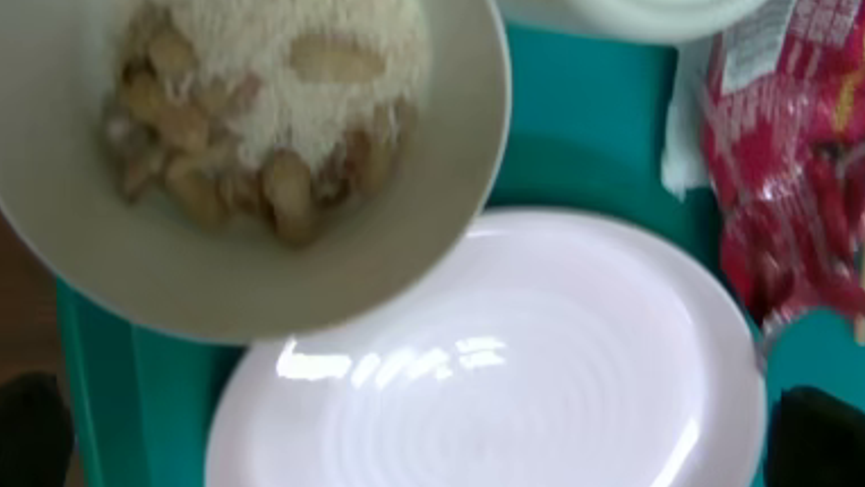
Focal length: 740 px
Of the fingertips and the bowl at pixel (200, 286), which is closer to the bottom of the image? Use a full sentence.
The fingertips are nearer the bottom of the image than the bowl at pixel (200, 286).
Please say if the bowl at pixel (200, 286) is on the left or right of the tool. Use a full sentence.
To reach the bowl at pixel (200, 286), the hand has to go left.
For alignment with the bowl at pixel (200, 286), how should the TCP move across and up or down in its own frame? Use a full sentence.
Aligning the claw with the bowl at pixel (200, 286) in gripper coordinates takes 2.2 inches to the left and 1.6 inches down.
